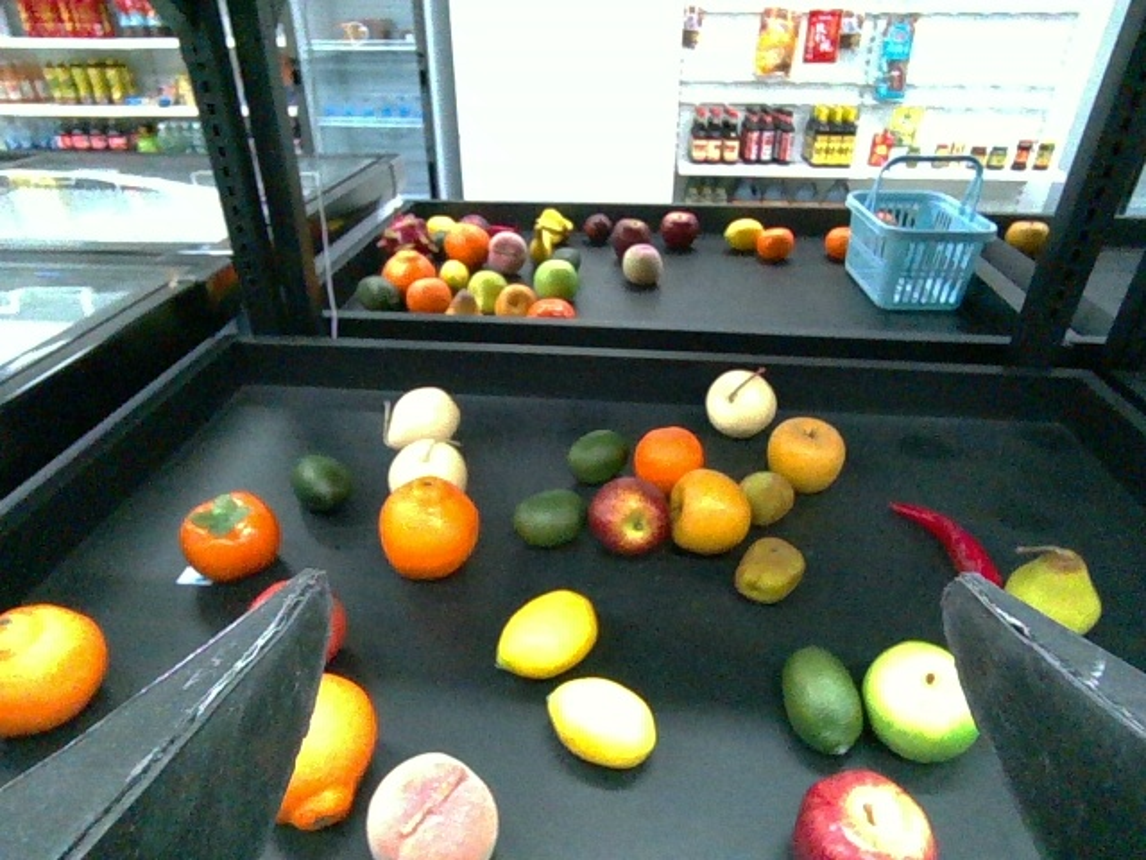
What width must the gripper clear to close on the lemon near (550,635)? Use m.
=> approx. 0.062 m
Whats the length of the lemon near (550,635)
Use m.
=> approx. 0.091 m
